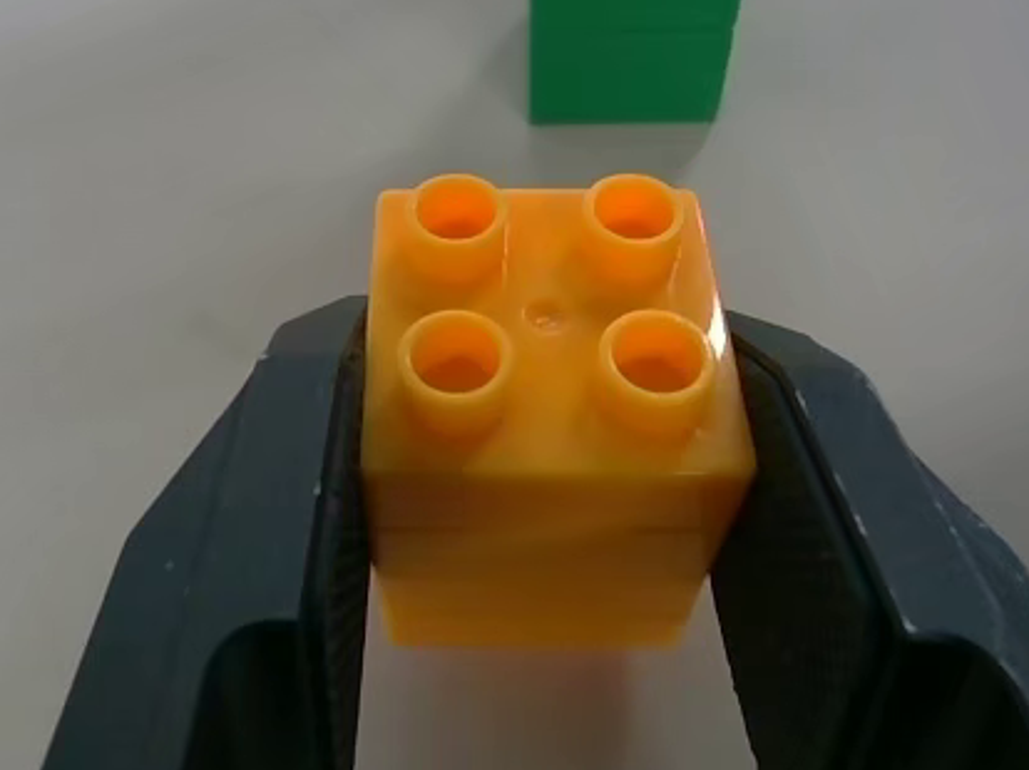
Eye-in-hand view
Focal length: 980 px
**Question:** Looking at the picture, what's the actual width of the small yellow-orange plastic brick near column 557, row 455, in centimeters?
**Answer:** 3.0

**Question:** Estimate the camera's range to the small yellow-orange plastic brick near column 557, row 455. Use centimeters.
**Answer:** 7.6

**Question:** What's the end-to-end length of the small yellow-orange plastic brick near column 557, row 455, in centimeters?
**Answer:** 4.4

